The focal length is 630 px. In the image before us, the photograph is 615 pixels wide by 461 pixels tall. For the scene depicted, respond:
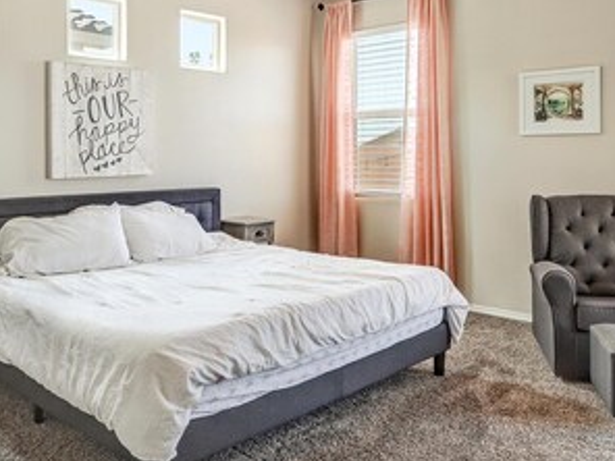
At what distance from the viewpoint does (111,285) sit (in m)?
3.48

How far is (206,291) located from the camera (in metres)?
3.34

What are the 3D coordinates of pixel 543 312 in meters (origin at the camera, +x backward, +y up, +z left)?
(-4.06, -0.49, -1.47)

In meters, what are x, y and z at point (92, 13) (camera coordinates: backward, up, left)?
(-4.54, 1.63, 1.61)

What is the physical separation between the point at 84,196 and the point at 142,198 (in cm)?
46

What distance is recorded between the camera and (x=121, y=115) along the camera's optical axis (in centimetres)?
470

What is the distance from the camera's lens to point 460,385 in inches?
147

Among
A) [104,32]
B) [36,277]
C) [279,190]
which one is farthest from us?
[279,190]

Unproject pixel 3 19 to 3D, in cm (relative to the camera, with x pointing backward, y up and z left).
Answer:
(-402, 140, 202)

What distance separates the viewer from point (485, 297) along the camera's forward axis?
211 inches

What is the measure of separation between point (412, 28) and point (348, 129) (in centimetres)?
113

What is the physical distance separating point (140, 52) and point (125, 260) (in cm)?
173

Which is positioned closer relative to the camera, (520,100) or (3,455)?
(3,455)

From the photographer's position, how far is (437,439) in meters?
3.07

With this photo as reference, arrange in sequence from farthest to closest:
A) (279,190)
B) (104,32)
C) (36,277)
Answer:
(279,190) → (104,32) → (36,277)

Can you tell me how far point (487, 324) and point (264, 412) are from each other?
8.93 ft

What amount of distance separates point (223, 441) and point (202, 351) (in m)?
0.40

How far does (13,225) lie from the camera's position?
3.92m

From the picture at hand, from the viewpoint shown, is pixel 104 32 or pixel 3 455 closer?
pixel 3 455

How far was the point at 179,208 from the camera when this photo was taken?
4878 mm

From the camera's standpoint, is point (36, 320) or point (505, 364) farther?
point (505, 364)

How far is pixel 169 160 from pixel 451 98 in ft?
8.01

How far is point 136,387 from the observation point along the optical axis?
92.7 inches
